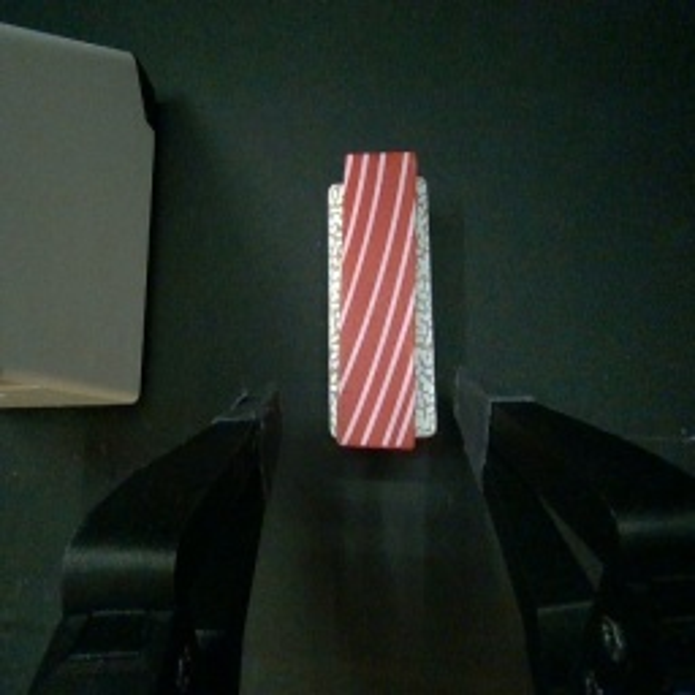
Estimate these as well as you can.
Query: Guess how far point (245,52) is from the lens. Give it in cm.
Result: Somewhere near 18.5 cm.
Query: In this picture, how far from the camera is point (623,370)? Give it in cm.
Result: The camera is 14.5 cm from point (623,370).
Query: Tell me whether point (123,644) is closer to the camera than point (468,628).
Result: Yes.
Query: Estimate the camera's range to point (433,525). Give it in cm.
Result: I'd estimate 14.7 cm.
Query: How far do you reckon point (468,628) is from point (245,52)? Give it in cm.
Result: Straight line: 19.2 cm.
